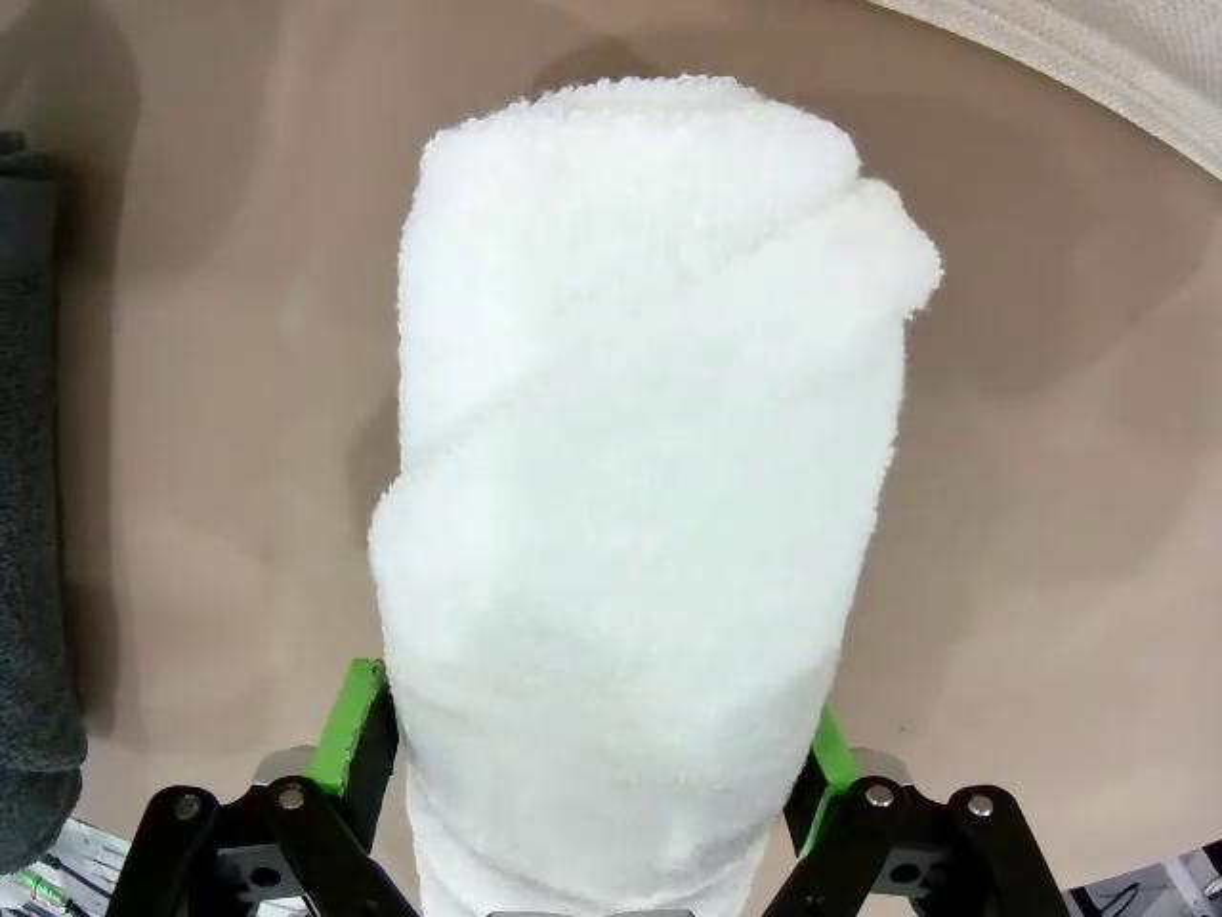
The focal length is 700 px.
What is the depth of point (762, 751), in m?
0.096
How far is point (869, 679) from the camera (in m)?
0.189
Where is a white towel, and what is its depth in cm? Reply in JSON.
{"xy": [631, 497], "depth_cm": 7.8}
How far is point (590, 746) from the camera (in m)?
0.091
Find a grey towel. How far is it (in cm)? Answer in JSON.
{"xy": [29, 480], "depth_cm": 13.0}
